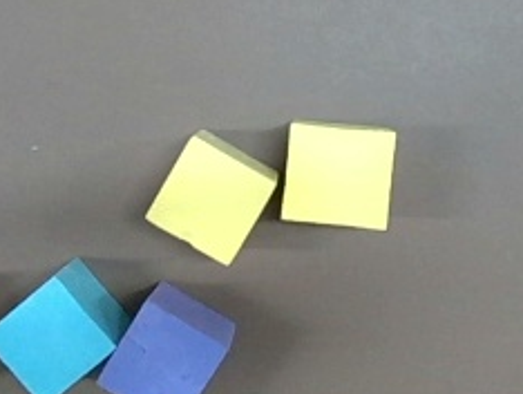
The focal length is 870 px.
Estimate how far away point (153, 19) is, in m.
0.577
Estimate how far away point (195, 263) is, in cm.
58.5
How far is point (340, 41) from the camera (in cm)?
57.4
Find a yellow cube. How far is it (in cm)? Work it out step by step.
Pixel: (215, 193)
Opposite edges: (188, 240), (240, 151)
Apparent span = √((240 - 188)² + (240 - 151)²) = 103 px
True span ≈ 6.2 cm
Distance from the camera = focal length · true span / apparent span = 870 · 6.2 / 103 = 52.4 cm
